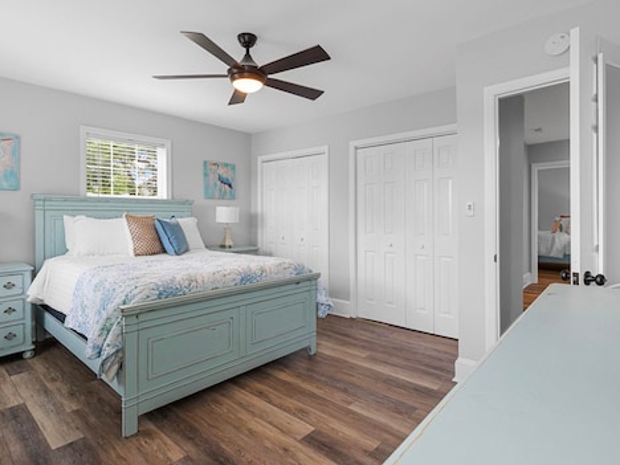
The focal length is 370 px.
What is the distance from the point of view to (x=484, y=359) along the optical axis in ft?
2.68

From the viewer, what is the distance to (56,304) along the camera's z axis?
9.46 feet

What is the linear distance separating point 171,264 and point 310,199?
2.30 m

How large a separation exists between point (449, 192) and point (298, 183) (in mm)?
2014

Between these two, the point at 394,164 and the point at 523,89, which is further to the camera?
the point at 394,164

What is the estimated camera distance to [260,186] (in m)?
5.42

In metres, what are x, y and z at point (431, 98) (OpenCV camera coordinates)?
(1.24, -1.38, 3.77)

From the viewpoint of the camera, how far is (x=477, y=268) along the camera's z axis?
268 centimetres

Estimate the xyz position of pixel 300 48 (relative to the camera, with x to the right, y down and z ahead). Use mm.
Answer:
(-80, -1404, 2735)

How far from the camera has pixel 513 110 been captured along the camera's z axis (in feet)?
10.8

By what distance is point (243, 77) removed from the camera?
236cm

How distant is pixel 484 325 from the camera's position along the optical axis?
8.82 feet

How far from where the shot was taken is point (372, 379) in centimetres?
278

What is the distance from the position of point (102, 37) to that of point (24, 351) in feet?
8.58

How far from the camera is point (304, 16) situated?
7.59ft

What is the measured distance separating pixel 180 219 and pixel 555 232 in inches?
289

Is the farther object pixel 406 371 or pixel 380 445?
pixel 406 371

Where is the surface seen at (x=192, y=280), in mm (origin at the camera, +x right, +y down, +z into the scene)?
(-767, 307, 2370)

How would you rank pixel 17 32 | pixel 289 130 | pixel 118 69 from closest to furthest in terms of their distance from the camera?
pixel 17 32 → pixel 118 69 → pixel 289 130

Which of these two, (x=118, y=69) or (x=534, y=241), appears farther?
(x=534, y=241)

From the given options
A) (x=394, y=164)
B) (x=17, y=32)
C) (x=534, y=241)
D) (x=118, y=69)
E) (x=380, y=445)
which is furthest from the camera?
(x=534, y=241)

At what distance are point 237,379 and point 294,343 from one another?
0.54m

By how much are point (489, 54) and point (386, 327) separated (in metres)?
2.76
